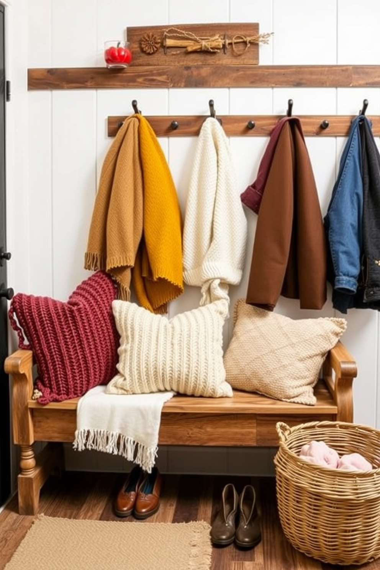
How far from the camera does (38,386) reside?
95.7 inches

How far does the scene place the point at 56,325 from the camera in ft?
7.85

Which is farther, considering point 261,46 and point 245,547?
point 261,46

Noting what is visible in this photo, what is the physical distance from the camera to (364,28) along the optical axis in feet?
8.63

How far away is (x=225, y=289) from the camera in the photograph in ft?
8.70

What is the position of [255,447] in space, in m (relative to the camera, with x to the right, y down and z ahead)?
(0.26, 0.65, 2.80)

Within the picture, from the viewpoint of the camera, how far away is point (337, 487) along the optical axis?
2027mm

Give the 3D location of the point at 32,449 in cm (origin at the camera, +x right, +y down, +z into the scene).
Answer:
(-56, 59, 249)

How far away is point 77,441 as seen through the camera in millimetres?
2381

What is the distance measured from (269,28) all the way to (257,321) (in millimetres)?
1105

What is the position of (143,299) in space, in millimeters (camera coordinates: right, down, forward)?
(-177, 56, 2684)

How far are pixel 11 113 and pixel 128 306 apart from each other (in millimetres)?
827

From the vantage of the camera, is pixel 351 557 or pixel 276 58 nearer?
pixel 351 557

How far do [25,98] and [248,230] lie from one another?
3.30ft

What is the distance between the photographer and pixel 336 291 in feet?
8.61

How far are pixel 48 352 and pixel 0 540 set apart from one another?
0.62m

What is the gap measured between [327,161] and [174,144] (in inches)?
23.2

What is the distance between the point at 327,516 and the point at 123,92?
170cm

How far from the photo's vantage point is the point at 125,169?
2570 mm

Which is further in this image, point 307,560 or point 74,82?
point 74,82

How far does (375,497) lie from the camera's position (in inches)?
79.9
